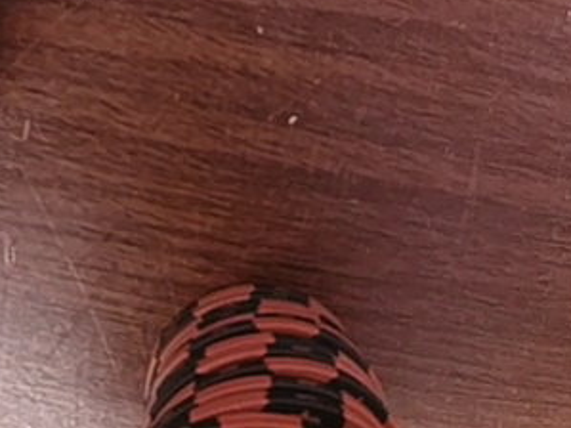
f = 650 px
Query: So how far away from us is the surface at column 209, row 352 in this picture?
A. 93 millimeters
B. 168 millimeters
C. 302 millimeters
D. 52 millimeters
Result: A. 93 millimeters
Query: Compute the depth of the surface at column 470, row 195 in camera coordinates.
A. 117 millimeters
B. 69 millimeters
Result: A. 117 millimeters
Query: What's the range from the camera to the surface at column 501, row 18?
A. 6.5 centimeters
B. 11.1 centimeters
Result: B. 11.1 centimeters
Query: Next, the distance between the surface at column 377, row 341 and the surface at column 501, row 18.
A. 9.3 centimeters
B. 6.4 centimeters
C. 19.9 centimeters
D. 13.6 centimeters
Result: B. 6.4 centimeters
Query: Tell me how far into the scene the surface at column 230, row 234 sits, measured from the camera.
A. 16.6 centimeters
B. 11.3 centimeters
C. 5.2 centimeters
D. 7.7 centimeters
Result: B. 11.3 centimeters
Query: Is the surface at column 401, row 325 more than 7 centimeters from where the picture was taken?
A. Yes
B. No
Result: A. Yes
